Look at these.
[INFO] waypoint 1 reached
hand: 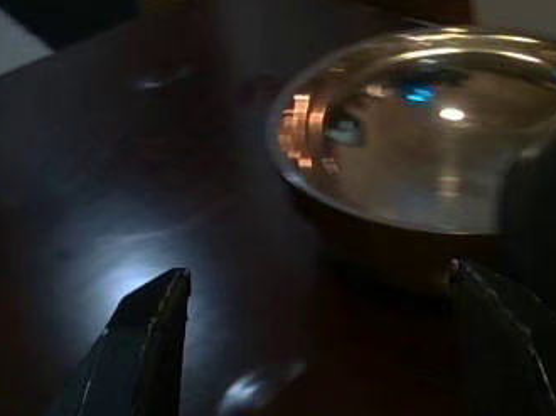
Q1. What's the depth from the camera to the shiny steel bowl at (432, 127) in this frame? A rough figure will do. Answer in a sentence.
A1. In camera coordinates, the shiny steel bowl at (432, 127) has a depth of 38 cm.

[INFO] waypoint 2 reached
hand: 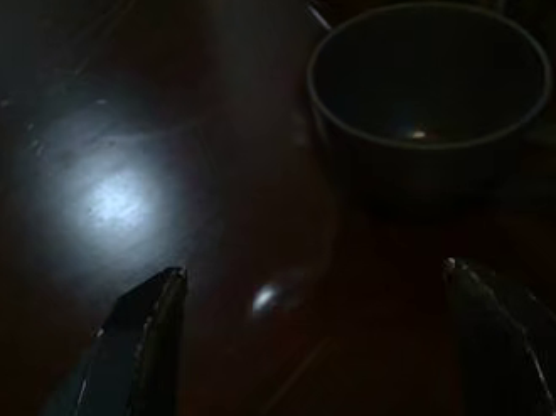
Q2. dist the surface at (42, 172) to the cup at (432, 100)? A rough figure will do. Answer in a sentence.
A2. Going straight from the surface at (42, 172) to the cup at (432, 100) covers 20 cm.

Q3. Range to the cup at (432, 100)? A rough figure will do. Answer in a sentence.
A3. The camera is separated from the cup at (432, 100) by 32 cm.

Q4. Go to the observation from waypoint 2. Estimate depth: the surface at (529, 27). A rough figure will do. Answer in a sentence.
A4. From the lens, the surface at (529, 27) is about 33 cm away.

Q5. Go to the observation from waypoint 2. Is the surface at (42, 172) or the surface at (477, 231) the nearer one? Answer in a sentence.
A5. Weighing the surface at (42, 172) against the surface at (477, 231) for camera distance, the nearer is the surface at (477, 231).

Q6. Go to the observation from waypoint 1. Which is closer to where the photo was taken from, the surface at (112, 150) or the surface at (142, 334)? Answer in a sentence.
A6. Looking at the surface at (112, 150) and the surface at (142, 334), the camera sits closer to the surface at (142, 334).

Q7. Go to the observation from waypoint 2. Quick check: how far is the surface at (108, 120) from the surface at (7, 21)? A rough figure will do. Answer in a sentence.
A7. The Euclidean distance from the surface at (108, 120) to the surface at (7, 21) measures 15 cm.

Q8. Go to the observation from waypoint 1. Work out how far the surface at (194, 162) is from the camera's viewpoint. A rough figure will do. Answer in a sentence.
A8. Relative to the camera, the surface at (194, 162) sits at a depth of 45 cm.

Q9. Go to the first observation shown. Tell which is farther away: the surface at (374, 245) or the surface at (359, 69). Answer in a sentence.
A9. Seen from the camera, of the surface at (374, 245) and the surface at (359, 69) the further one is the surface at (359, 69).

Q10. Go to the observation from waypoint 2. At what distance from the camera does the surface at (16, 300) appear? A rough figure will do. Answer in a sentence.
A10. Relative to the camera, the surface at (16, 300) sits at a depth of 29 cm.

